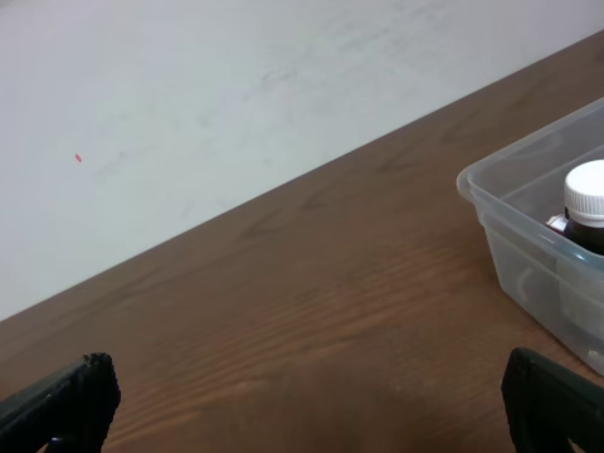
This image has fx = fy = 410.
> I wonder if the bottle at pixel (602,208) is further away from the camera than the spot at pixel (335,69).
no
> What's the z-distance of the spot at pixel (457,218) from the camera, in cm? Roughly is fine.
around 40cm
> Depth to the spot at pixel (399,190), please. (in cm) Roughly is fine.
around 49cm
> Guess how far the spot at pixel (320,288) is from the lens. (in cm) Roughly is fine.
around 40cm
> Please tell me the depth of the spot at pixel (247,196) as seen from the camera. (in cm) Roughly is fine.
around 64cm
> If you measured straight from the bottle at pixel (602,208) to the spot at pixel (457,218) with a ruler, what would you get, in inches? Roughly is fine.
around 8in
